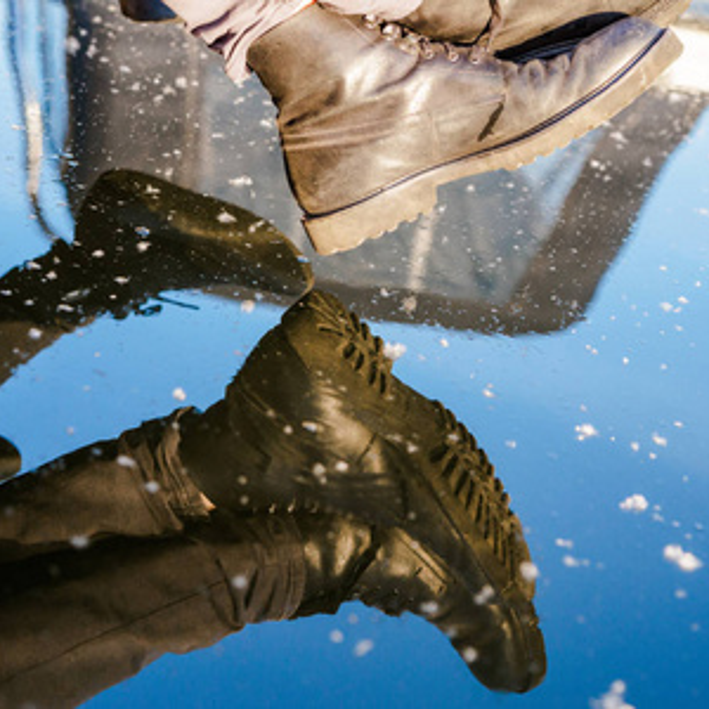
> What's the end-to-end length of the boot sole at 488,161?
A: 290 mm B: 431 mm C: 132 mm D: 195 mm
A
